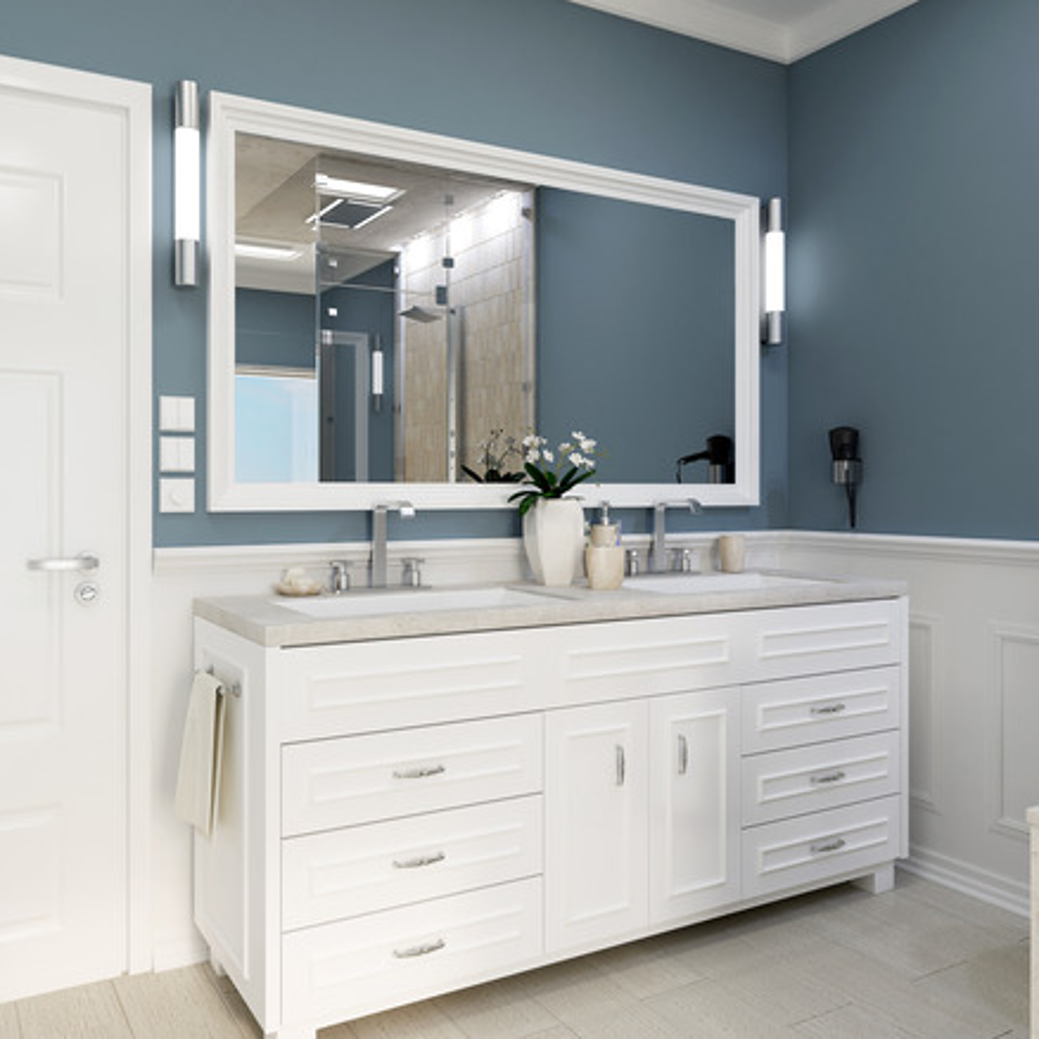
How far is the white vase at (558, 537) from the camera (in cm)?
271.1
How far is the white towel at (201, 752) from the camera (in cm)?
213.3
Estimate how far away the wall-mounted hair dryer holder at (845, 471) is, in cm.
314.3
